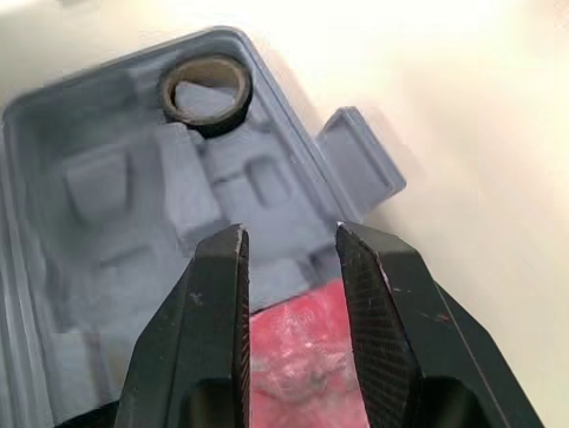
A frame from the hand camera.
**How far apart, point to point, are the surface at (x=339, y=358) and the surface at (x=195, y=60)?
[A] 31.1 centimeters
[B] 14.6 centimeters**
B

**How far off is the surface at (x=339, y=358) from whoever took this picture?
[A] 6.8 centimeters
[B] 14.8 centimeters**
B

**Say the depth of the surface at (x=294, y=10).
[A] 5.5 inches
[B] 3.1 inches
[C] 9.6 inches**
C

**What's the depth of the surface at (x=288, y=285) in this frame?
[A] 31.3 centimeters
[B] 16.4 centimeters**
B

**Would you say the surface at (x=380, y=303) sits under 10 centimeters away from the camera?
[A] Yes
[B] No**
A

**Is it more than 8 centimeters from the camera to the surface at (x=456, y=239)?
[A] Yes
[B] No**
A

